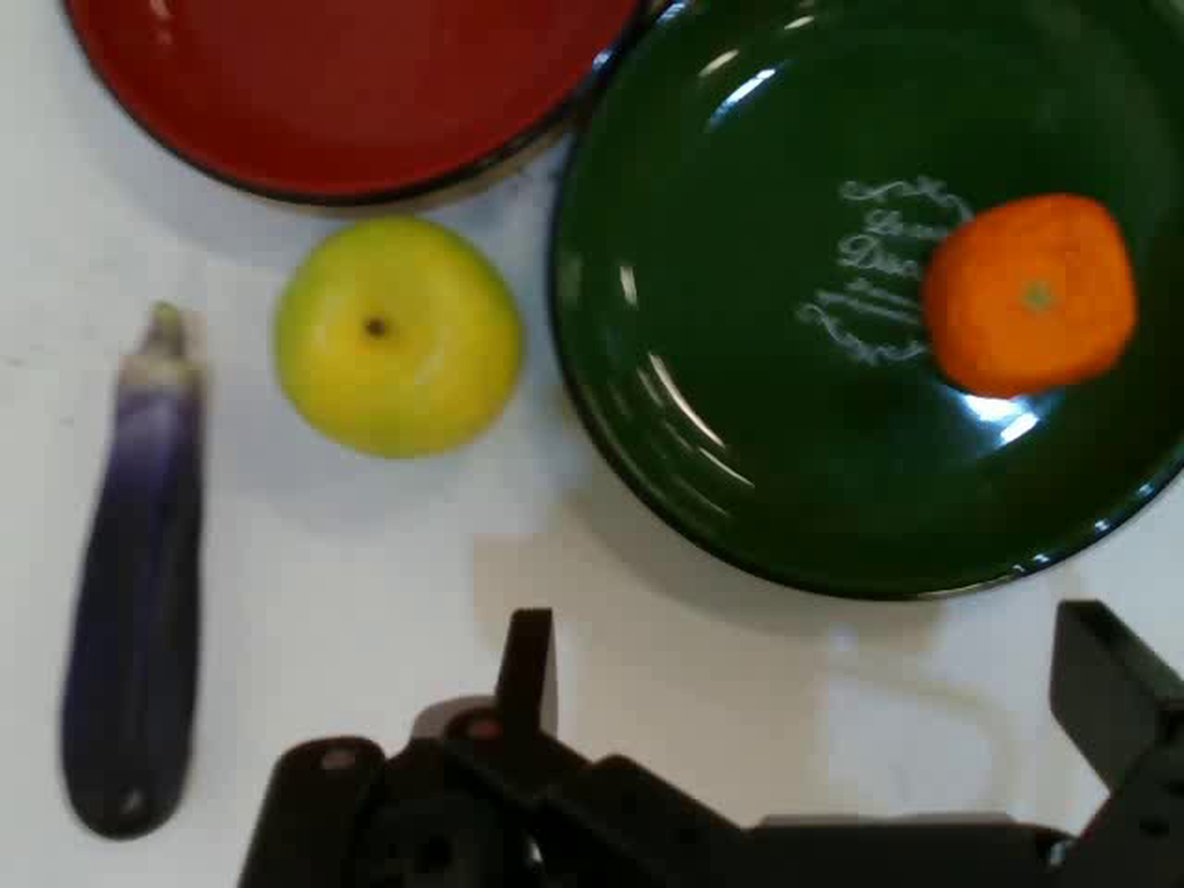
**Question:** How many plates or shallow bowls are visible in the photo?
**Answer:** There are two plates or shallow bowls visible.

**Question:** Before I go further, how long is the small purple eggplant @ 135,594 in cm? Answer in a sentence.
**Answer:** The longest visible dimension of the small purple eggplant @ 135,594 is 20.9 cm.

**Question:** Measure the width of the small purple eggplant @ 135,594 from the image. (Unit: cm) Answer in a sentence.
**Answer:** The real-world width of the small purple eggplant @ 135,594 is close to 4.5 cm.

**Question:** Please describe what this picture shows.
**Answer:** The picture shows a white surface holding a dark purple eggplant, a yellow-green apple-like fruit, part of a red dish, and a green dish containing an orange fruit, with dark gripper parts visible along the bottom edge.

